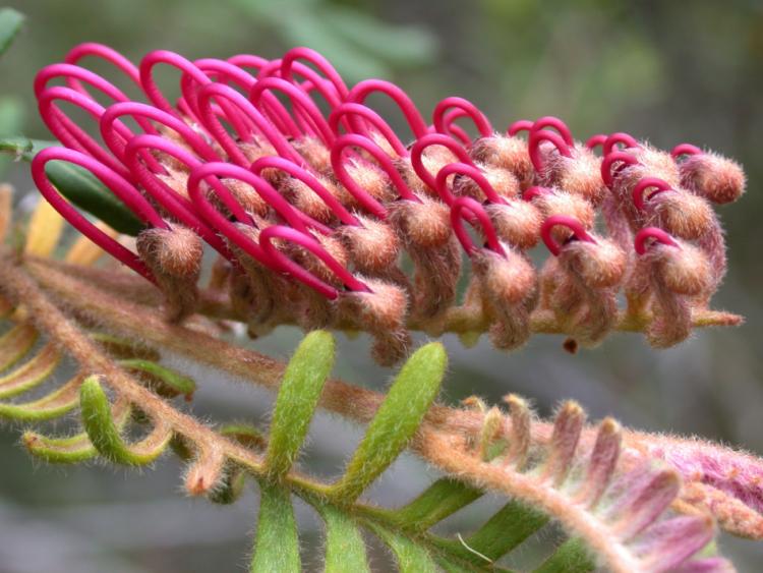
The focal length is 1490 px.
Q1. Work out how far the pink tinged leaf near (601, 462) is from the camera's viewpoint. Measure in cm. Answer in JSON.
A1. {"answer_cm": 8.9}

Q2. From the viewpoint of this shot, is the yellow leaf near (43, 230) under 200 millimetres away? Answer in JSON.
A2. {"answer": true}

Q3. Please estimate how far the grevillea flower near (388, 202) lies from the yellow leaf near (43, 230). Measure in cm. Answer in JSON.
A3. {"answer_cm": 3.5}

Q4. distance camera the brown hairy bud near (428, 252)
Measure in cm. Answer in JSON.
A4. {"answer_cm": 10.2}

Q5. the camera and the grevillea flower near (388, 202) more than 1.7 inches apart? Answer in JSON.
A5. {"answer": true}

